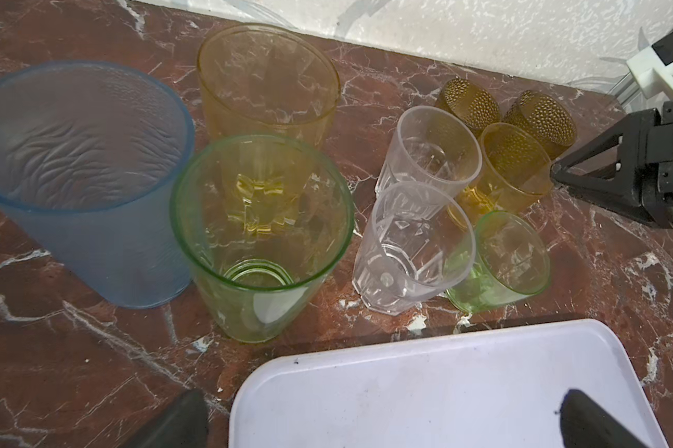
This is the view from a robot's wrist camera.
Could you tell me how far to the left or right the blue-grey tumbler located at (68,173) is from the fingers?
18.3 cm left
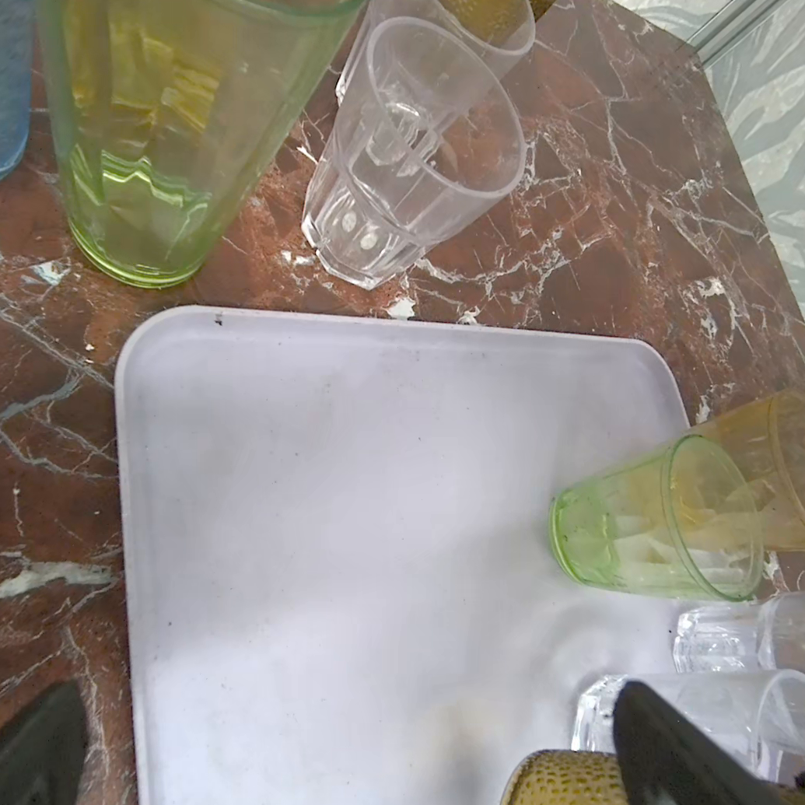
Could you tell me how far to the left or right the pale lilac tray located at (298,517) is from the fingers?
2.4 cm left
